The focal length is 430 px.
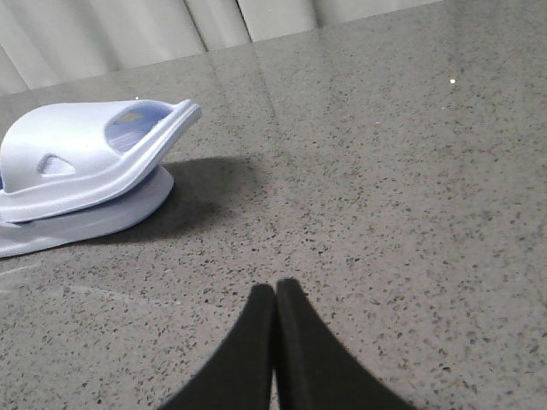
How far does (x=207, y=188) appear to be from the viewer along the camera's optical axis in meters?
0.348

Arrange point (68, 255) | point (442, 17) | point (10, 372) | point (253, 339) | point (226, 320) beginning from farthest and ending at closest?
point (442, 17), point (68, 255), point (10, 372), point (226, 320), point (253, 339)

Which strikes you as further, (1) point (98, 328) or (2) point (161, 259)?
(2) point (161, 259)

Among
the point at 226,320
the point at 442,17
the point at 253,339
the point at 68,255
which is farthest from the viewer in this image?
the point at 442,17

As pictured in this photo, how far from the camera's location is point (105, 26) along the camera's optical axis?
0.666 metres

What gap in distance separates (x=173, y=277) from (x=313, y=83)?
0.254 metres

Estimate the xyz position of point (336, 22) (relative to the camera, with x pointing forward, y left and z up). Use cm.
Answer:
(56.1, -8.2, 23.7)

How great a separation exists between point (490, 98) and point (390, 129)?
0.245ft

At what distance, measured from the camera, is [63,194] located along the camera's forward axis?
298mm

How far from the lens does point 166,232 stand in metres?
0.318

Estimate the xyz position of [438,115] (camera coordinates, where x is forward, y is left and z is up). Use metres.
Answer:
(0.325, -0.124, 0.067)

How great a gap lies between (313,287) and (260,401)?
17.4 cm

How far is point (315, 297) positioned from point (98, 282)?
0.157 m

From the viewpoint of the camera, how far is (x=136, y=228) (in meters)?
0.334

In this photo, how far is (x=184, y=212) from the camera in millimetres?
330

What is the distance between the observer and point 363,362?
0.195m

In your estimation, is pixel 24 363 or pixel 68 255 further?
pixel 68 255

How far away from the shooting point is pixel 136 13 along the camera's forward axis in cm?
63.3

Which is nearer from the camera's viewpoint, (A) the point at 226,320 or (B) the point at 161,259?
(A) the point at 226,320

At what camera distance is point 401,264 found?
23.0 centimetres

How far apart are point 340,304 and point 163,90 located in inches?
16.95

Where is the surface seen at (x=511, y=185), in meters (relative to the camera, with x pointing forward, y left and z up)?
(0.248, -0.136, 0.011)

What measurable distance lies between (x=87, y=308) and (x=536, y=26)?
1.413 ft
